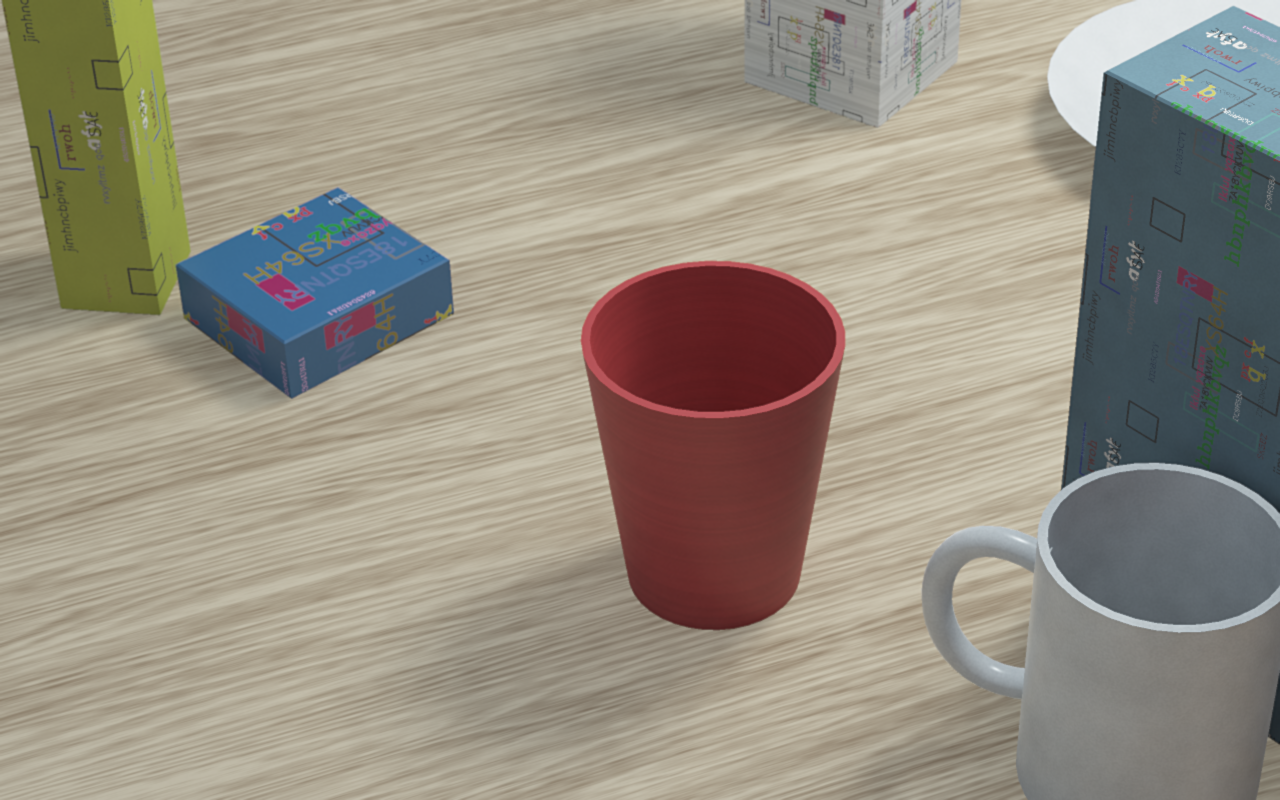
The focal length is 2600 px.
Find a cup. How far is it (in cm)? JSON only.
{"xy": [713, 471], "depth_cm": 83.7}
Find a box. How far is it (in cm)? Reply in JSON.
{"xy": [315, 291], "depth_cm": 100.9}
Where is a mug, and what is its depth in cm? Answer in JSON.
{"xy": [1123, 672], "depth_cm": 76.3}
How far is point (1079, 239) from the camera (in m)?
1.076
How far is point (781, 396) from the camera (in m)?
0.901
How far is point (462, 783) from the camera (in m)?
0.839
